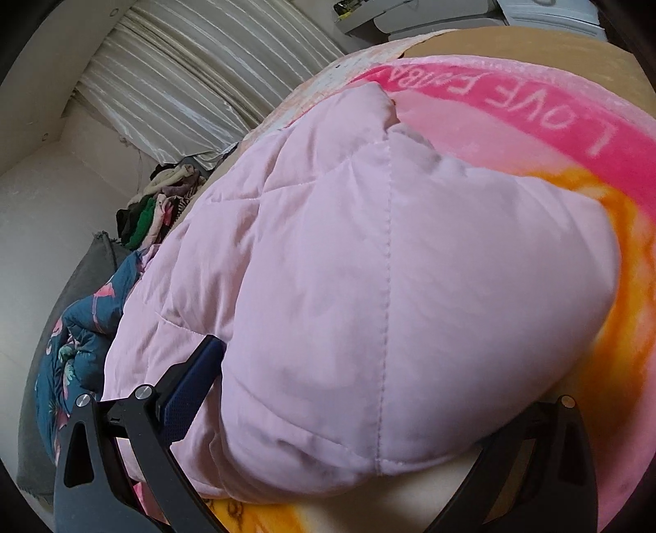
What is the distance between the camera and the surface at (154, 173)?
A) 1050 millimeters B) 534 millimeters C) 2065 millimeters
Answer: C)
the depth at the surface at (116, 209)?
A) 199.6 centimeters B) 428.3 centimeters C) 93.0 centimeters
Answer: A)
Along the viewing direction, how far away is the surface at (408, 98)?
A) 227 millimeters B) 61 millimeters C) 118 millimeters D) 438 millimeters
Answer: A)
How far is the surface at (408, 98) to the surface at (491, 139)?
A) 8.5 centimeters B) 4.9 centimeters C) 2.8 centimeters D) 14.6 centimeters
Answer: D)
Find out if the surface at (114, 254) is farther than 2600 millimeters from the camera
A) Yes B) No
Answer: B)
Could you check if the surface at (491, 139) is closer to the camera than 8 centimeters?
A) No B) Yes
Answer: A)
